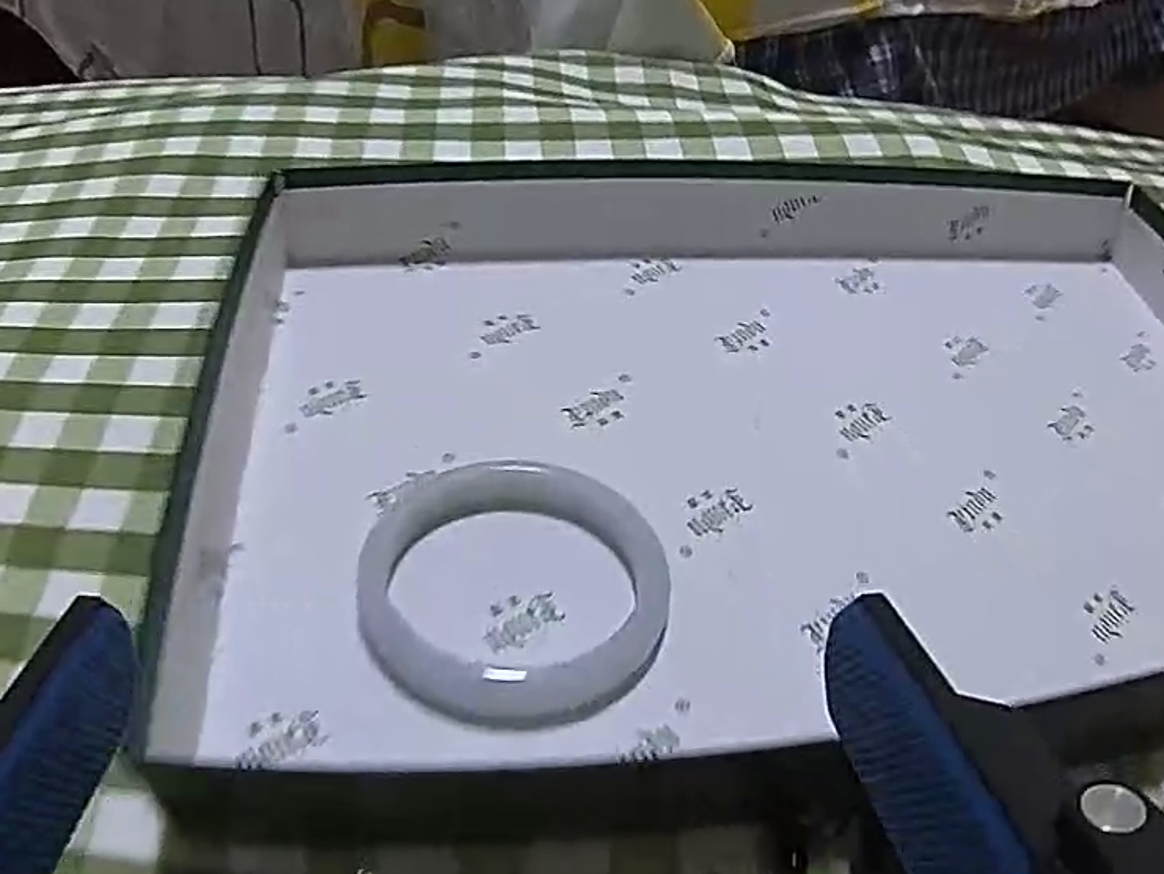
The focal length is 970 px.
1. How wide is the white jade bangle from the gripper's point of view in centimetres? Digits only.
6.8
